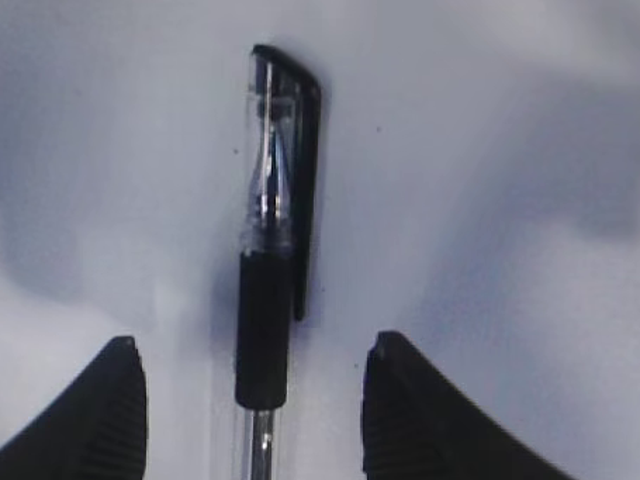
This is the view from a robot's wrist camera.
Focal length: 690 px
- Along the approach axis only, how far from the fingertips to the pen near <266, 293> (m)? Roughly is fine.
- Still 0.01 meters.
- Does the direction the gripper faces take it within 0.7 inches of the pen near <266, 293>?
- Yes
